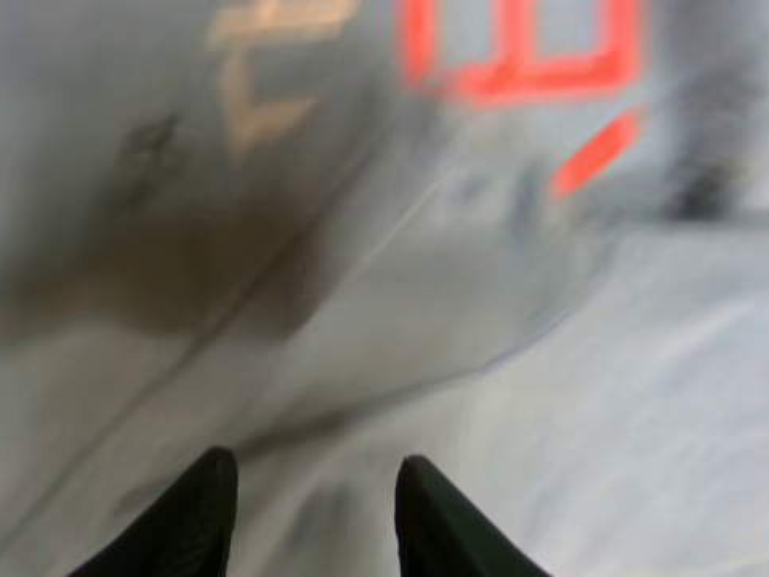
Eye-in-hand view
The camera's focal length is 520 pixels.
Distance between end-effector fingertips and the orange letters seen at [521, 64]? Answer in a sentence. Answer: Measured from the fingertips, the orange letters seen at [521, 64] is 4.2 in away.
